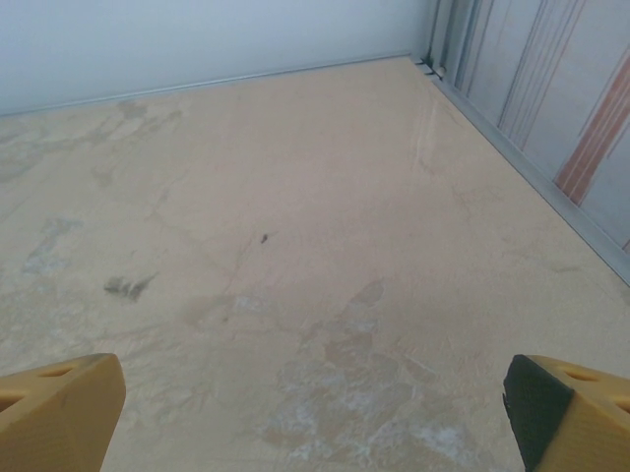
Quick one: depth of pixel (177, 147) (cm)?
36.9 cm.
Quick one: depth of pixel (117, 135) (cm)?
38.8 cm.
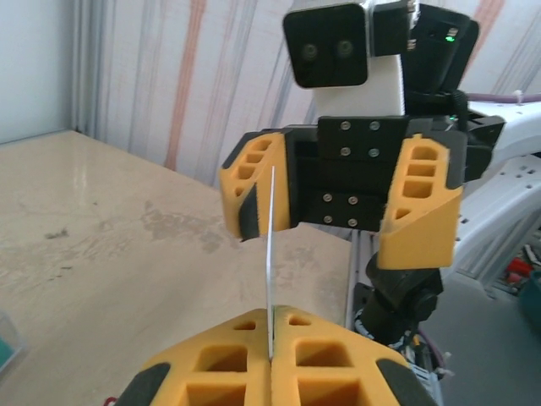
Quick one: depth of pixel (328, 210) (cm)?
20.6 cm.
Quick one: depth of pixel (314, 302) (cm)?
50.8 cm.
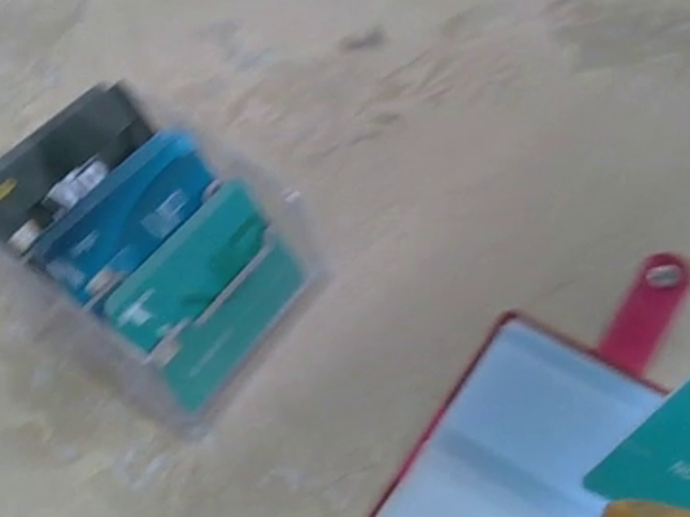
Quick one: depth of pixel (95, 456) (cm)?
29.7 cm.
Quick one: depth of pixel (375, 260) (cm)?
37.1 cm.
